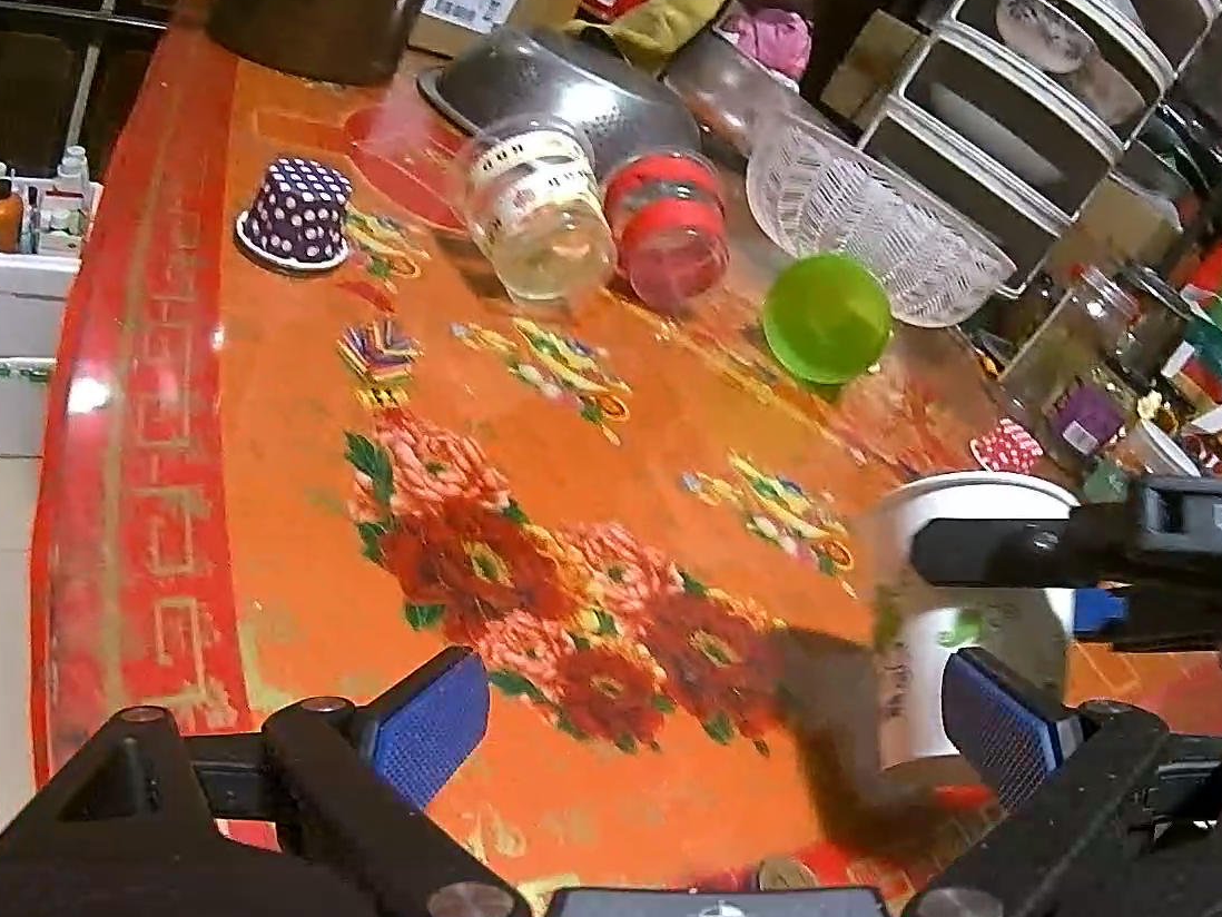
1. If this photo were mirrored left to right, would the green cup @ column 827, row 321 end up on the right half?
no
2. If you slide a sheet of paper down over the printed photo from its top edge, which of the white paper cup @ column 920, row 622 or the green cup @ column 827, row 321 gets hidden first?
the green cup
